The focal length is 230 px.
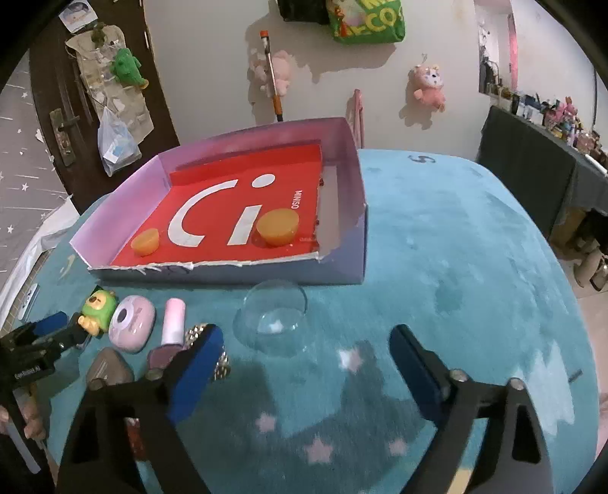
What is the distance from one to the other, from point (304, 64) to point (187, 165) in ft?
3.103

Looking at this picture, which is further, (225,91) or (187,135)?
(187,135)

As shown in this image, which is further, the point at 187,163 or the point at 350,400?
the point at 187,163

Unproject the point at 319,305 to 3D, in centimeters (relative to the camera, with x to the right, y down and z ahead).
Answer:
(1.0, 2.9, 16.0)

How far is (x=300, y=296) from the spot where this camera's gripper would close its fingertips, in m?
0.039

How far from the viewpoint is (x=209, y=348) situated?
9.2cm

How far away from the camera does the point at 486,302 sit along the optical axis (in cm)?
13.5

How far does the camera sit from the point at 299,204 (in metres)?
0.241

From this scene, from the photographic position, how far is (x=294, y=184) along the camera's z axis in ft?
0.888

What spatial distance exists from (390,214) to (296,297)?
127 mm

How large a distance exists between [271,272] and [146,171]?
0.307 meters

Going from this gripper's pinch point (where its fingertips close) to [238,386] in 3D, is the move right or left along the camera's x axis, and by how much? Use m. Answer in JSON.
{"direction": "left", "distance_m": 0.042}

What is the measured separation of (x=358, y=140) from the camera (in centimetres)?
106.2

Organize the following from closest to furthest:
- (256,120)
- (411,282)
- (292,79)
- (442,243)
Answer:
(411,282), (442,243), (292,79), (256,120)

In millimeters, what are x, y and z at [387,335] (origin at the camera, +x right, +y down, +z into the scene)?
(53, 45, 137)

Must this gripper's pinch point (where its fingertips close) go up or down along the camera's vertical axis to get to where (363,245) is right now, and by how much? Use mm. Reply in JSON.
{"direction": "up", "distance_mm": 47}

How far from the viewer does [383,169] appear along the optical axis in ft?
0.925

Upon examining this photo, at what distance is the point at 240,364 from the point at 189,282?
8.6 cm

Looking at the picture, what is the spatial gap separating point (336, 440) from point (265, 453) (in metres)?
0.040

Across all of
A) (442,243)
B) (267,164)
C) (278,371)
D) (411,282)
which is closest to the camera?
(278,371)

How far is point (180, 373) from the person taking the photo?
0.068 metres

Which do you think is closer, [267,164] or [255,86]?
[267,164]

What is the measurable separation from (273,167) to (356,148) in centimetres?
16.6

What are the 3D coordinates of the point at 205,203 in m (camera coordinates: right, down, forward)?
(-0.132, -0.080, 0.283)

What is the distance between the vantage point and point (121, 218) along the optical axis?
0.248 metres

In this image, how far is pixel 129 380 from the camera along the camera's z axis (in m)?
0.122

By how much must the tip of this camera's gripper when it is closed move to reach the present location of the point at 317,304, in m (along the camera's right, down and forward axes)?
(0.008, -0.008, 0.031)
